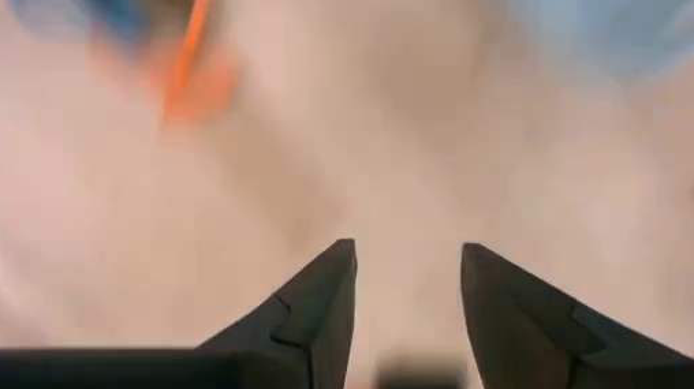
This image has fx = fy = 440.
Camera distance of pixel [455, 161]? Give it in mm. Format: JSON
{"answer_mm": 229}
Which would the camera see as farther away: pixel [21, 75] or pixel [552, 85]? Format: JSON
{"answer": "pixel [21, 75]"}
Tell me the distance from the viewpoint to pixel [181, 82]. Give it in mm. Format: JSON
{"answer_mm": 233}
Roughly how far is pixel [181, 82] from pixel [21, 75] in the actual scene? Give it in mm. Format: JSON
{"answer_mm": 92}
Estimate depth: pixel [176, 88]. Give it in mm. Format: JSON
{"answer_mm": 234}
